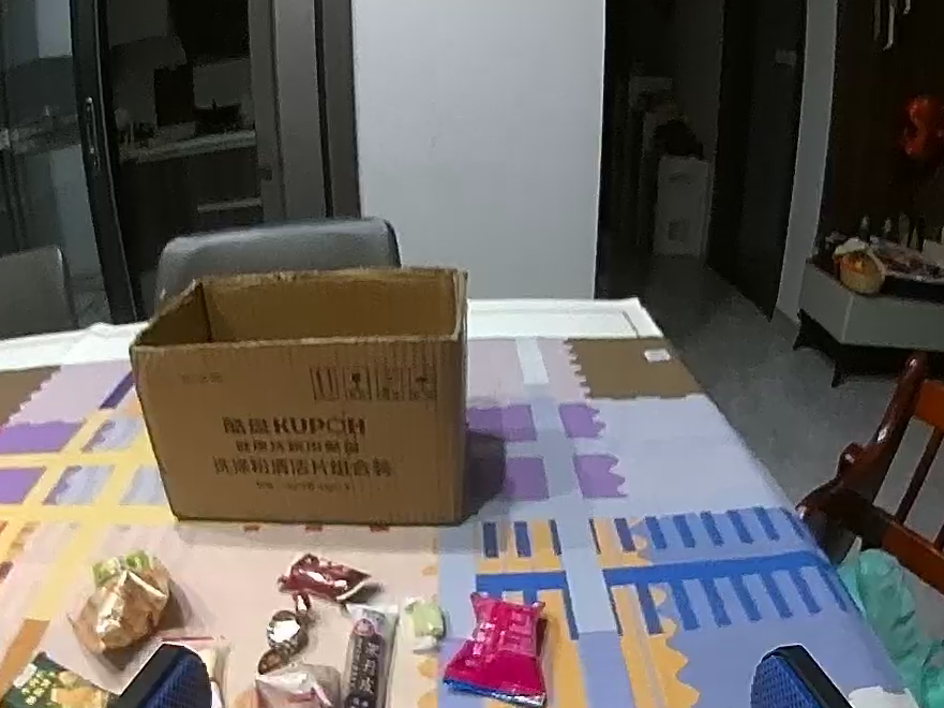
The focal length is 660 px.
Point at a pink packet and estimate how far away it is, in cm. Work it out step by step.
Position in the image: (499, 649)
Endpoints: (491, 699), (515, 602)
Span in pixels = √((515 − 491)² + (699 − 602)²) = 100 px
Physical span ≈ 5.8 cm
Distance from the camera = focal length × physical span ÷ span in pixels = 660 × 5.8 ÷ 100 = 38.3 cm
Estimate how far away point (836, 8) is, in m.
1.84
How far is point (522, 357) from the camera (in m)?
0.75
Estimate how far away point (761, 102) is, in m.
2.72
